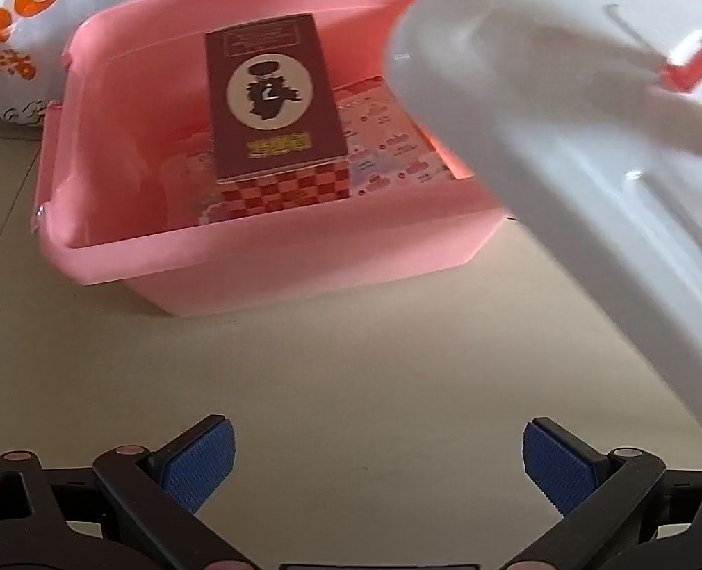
Query: Of the surface at (32, 425) and the surface at (512, 98), which one is farther from the camera?
(1) the surface at (512, 98)
(2) the surface at (32, 425)
Result: (2) the surface at (32, 425)
Query: Of the surface at (612, 500) and the surface at (66, 370), which one is farther from the camera?
(1) the surface at (612, 500)
(2) the surface at (66, 370)
Result: (2) the surface at (66, 370)
Query: Of the surface at (671, 190) and the surface at (12, 126), which one is farther from the camera?
(1) the surface at (671, 190)
(2) the surface at (12, 126)
Result: (2) the surface at (12, 126)
